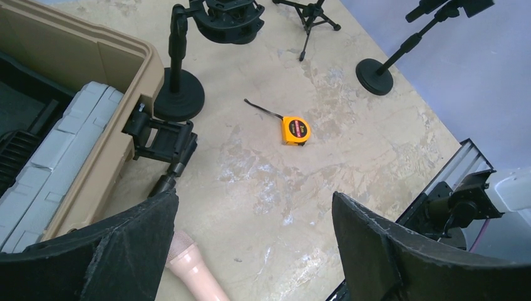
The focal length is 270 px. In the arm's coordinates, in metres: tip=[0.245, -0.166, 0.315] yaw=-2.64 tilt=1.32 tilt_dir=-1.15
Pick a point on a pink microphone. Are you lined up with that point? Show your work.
Pink microphone: at (193, 270)
Where the gripper would land if lowered straight down: (201, 255)
Gap right in the picture ≈ -0.013 m
Gap up in the picture ≈ -0.024 m
Picture right, in the arm's axes = (cos(yaw), sin(yaw)) = (cos(-2.64), sin(-2.64)) = (-0.877, -0.481)
Picture up, in the arm's axes = (-sin(yaw), cos(yaw)) = (0.481, -0.877)
Move = gap right × picture right + gap up × picture up = -0.013 × (-0.877, -0.481) + (-0.024) × (0.481, -0.877) = (0.000, 0.027) m
Goal = tip + move = (0.245, -0.166) + (0.000, 0.027) = (0.245, -0.139) m
Distance to move = √(0.000² + 0.027²) = 0.027 m
Lined up (within 0.02 m)? 0.027 ≥ 0.02, so no
